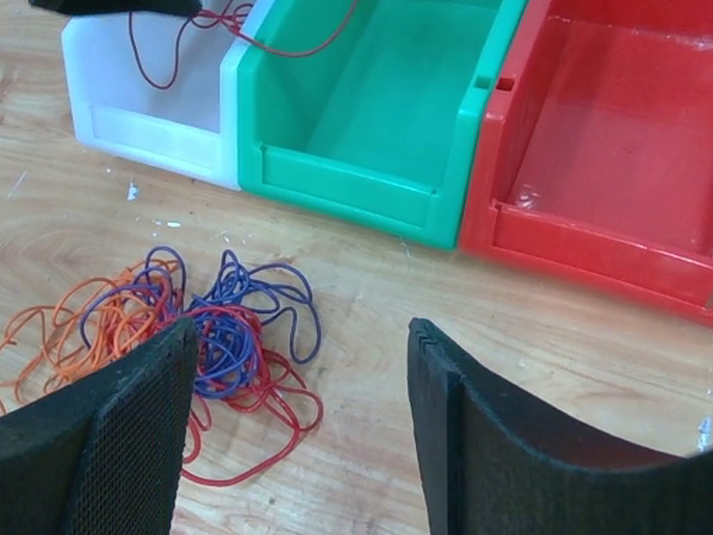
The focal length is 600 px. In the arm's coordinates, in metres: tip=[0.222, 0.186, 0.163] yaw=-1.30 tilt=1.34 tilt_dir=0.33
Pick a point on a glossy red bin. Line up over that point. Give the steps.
Glossy red bin: at (657, 139)
Where the gripper would land: (396, 438)
Error right in the image ~ 0.143 m
Error up in the image ~ 0.141 m
Image right, in the arm's axes = (cos(yaw), sin(yaw)) = (cos(-1.30), sin(-1.30)) = (0.267, -0.964)
Image up, in the arm's axes = (-sin(yaw), cos(yaw)) = (0.964, 0.267)
Move = error right * image right + error up * image up = 0.143 * (0.267, -0.964) + 0.141 * (0.964, 0.267) = (0.174, -0.100) m
Target = tip + move = (0.222, 0.186) + (0.174, -0.100) = (0.396, 0.086) m
Length of the move = sqrt(0.174**2 + (-0.100)**2) = 0.201 m
Lined up before moving (within 0.02 m)? 0.201 >= 0.02, so no
